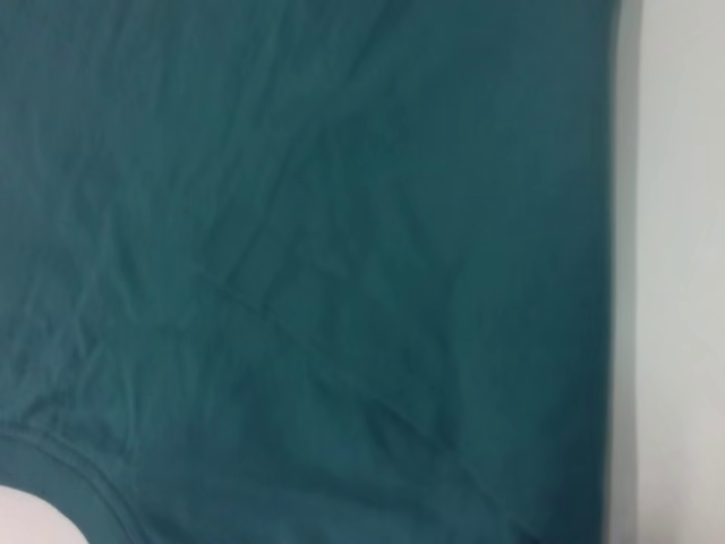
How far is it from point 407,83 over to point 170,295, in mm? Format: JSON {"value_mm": 131}
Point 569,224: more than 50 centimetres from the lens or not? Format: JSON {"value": false}
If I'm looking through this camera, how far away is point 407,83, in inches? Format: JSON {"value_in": 9.9}
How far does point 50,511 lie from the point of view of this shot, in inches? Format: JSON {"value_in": 11.8}
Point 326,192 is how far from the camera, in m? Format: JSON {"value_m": 0.260}
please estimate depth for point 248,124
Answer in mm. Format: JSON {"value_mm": 287}
